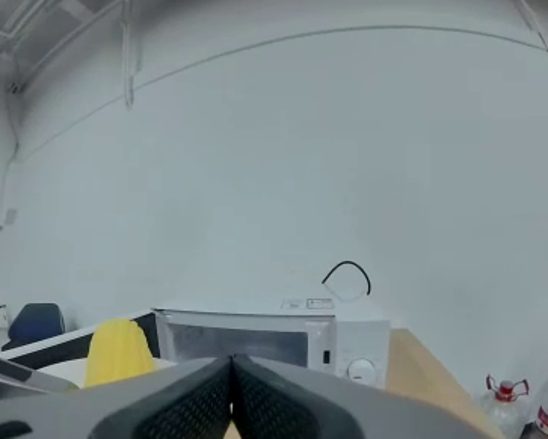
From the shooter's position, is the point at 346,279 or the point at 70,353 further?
the point at 346,279

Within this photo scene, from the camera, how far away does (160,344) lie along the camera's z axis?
0.357 meters

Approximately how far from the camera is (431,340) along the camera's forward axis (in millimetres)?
761

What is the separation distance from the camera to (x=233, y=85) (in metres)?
0.968

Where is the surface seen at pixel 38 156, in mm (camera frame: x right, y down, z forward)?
(-1788, -552, 1193)

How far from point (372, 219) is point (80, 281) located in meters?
1.554

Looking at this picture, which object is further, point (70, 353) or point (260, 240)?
point (260, 240)

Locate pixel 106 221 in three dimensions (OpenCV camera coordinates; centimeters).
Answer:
(-88.7, -0.7, 101.7)

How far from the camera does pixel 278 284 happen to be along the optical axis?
86.2 cm

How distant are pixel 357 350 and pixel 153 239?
963mm

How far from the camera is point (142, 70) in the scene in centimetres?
107.2

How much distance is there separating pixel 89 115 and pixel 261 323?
161.5cm

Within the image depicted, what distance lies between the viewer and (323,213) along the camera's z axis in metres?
0.861

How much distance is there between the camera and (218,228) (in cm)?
91.7

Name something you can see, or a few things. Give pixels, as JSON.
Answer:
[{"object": "microwave", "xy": [275, 340]}]

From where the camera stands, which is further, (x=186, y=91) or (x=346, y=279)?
(x=186, y=91)

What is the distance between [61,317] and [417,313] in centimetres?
179.1

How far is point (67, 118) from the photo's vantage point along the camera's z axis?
45.55 inches
